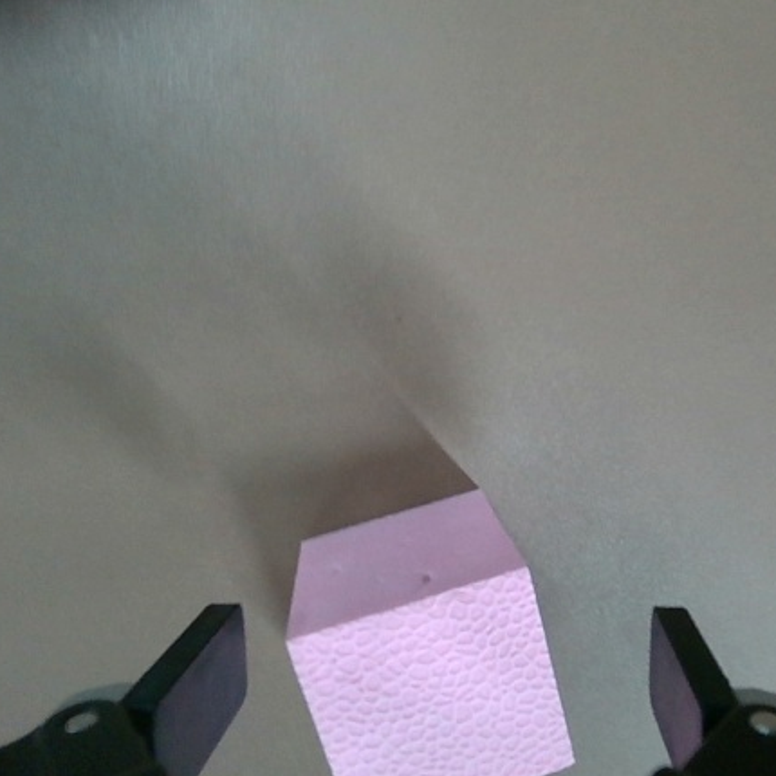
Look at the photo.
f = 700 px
Tell me how much farther the gripper must advance to line up with the pink block. Give it in millimeters. Digits only.
Answer:
7
how much to move the arm left or right and up or down so it lines up with the pink block
Give it in millimeters.
Answer:
7 left, then 5 down
